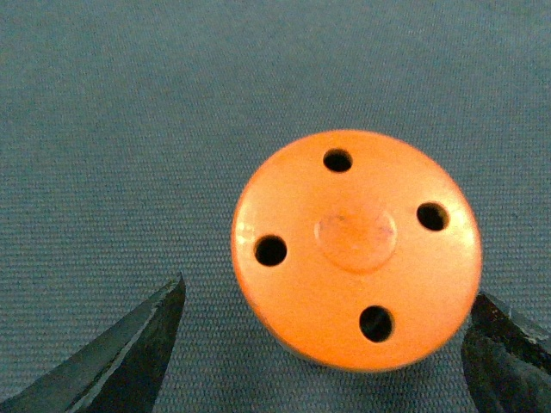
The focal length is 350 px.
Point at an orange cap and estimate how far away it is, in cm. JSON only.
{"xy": [357, 249], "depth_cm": 6.9}
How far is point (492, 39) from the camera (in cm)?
20.1
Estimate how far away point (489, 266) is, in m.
0.140
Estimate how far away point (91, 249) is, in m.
0.145
